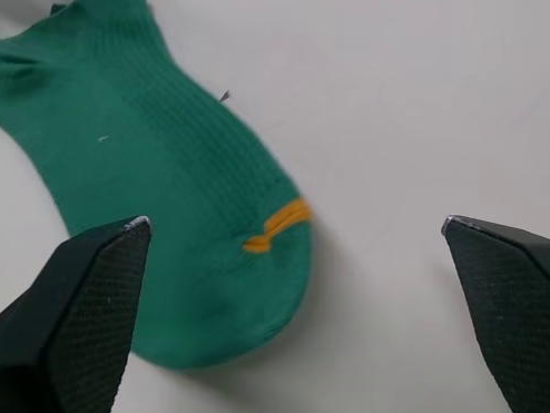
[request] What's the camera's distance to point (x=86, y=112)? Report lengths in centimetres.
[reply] 18.2 cm.
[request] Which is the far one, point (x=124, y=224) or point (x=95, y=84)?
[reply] Point (x=95, y=84).
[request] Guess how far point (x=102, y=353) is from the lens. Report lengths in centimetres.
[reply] 7.2 cm.
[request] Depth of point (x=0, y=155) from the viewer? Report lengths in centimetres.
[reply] 18.3 cm.
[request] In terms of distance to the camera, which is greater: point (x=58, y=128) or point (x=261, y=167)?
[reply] Point (x=58, y=128).
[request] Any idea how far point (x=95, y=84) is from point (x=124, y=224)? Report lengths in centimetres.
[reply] 12.6 cm.
